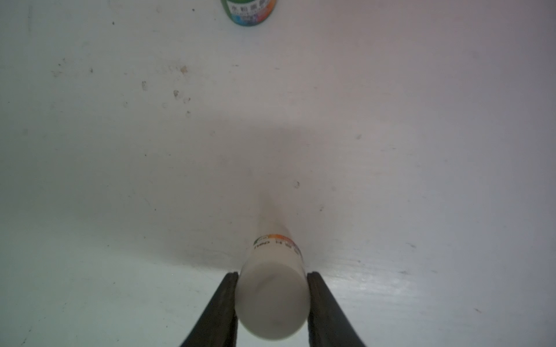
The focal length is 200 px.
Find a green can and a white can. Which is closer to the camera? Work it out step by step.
Green can: pixel (248, 12), depth ≈ 10.3 cm
White can: pixel (273, 297), depth ≈ 7.7 cm
Compare the depths: 7.7 < 10.3
Closer: white can
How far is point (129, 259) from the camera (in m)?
0.128
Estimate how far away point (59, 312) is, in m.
0.133
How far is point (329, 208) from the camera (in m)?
0.118
